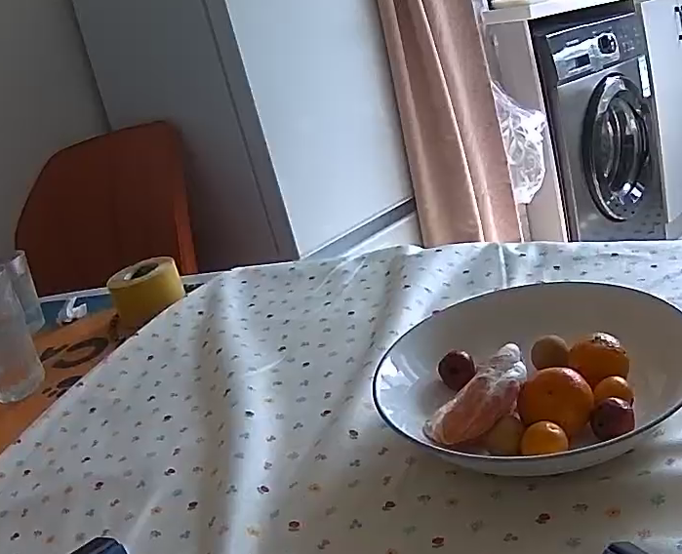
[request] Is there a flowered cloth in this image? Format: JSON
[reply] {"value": true}
